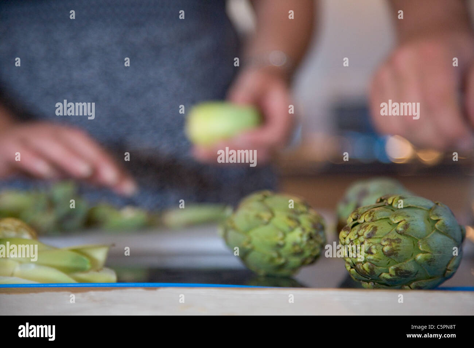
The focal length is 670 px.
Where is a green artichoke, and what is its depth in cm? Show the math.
Position in the image: (403, 242)
Endpoints: (342, 245), (461, 242)
Size in the image = sqrt((461 - 342)^2 + (245 - 242)^2) = 119 px
Real size: about 9.0 cm
Distance from the camera = focal length * real size / size in the image = 670 * 9.0 / 119 = 50.7 cm
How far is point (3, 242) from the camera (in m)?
0.537
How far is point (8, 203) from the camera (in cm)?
67.1
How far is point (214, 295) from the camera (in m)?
0.506
